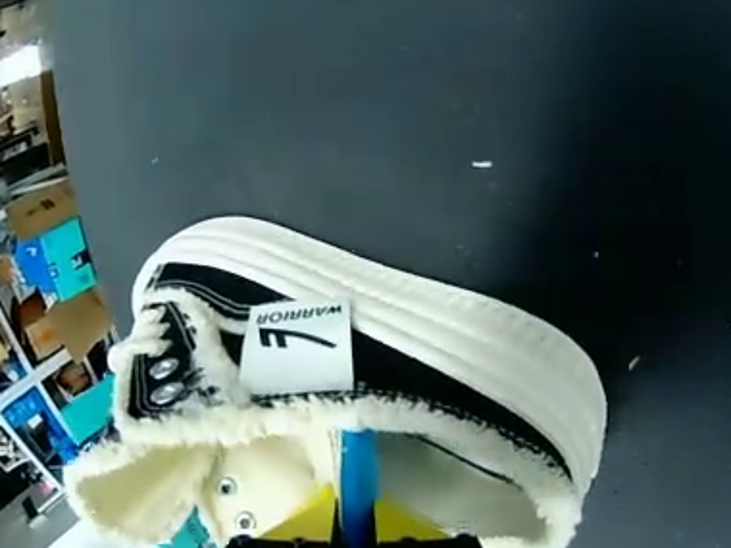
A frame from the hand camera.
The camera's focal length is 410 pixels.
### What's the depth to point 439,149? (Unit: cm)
About 12.4 cm.

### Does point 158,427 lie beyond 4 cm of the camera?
yes

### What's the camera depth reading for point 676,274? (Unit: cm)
I'd estimate 9.0 cm.

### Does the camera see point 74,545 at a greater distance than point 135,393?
yes

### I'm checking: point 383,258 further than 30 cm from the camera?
no

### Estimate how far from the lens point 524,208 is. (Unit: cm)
It's roughly 11.4 cm from the lens.

